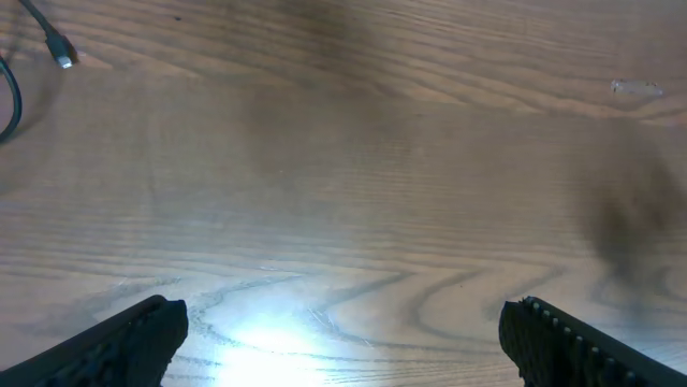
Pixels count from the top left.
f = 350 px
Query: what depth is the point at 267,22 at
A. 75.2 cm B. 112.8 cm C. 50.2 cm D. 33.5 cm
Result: D.
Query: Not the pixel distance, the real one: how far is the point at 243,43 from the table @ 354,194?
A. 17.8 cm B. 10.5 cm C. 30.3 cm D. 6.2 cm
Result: A.
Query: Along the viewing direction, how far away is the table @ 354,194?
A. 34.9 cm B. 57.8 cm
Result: A.
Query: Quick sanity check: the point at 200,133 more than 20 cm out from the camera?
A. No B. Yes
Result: B.
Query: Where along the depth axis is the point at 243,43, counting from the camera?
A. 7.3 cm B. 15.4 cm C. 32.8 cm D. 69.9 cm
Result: C.
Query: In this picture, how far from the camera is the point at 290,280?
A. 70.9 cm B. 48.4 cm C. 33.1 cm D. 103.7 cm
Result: C.
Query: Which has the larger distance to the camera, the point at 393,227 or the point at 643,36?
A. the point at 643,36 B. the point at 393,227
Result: A.
